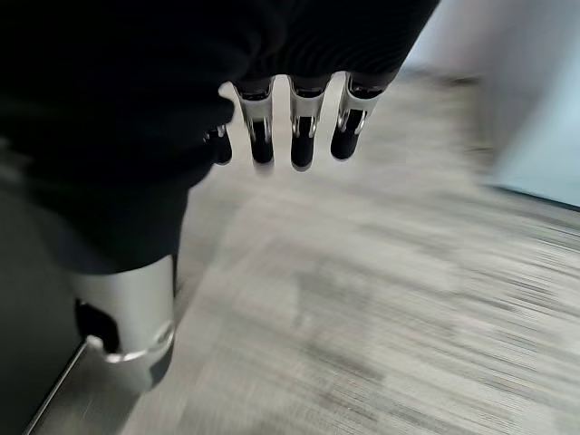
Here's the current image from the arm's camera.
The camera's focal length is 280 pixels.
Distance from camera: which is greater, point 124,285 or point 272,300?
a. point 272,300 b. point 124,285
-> a.
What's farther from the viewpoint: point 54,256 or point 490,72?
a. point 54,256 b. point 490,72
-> b.
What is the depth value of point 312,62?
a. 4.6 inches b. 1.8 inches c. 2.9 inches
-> c.
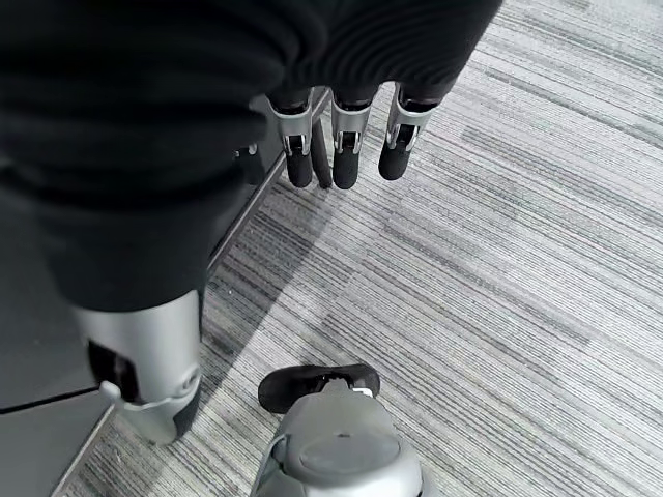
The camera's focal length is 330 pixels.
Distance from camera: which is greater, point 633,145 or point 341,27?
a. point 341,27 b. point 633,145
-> b.
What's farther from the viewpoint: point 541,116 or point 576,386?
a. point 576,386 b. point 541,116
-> b.
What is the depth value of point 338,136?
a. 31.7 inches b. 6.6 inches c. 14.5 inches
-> b.
